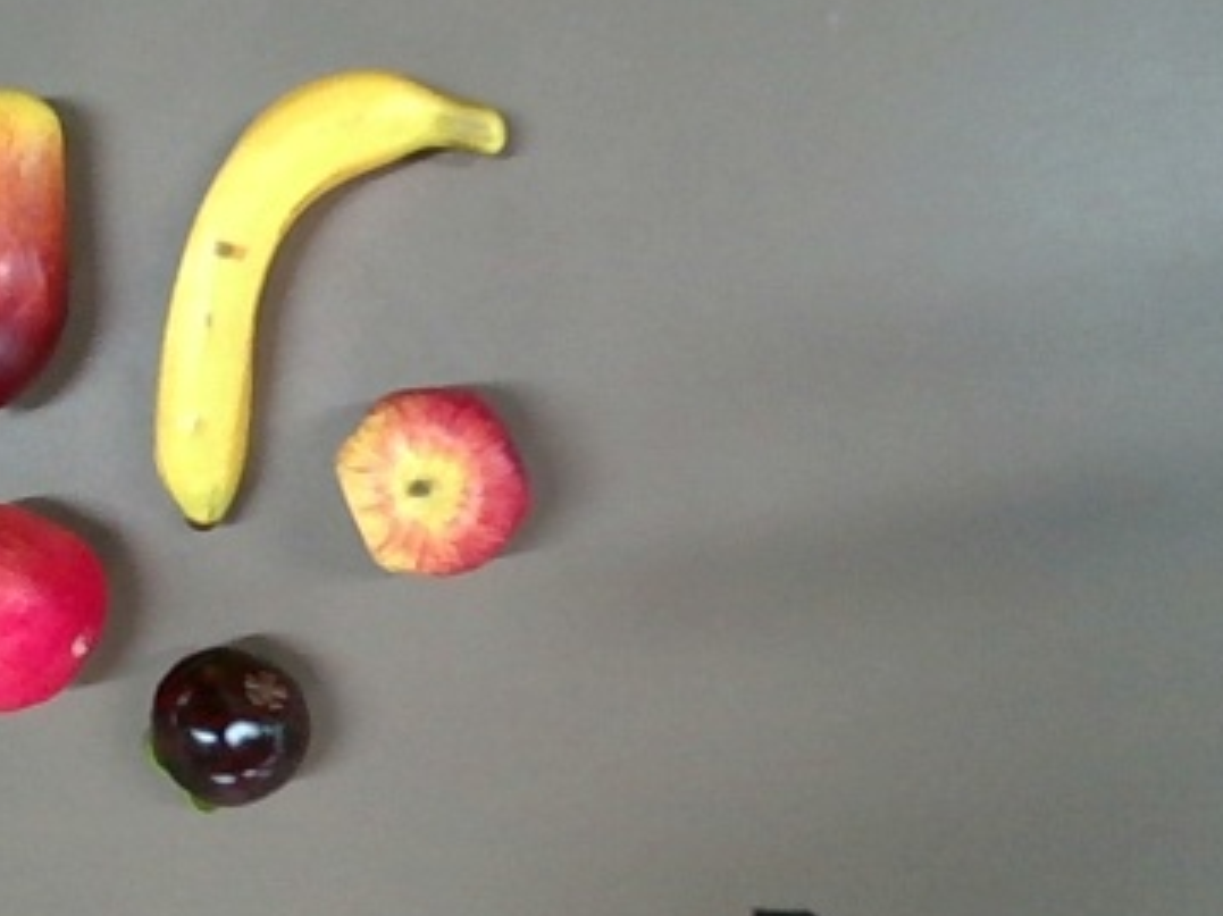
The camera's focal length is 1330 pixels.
Query: Hit the small dark purple fruit near x=229, y=716 sideways toward the nearest side edge of the frame. Which way is that, right or left?
Result: left
Query: Pushing the banana from its left side in the image, would it travel toward the middle or the edge of the photo?
Result: the middle
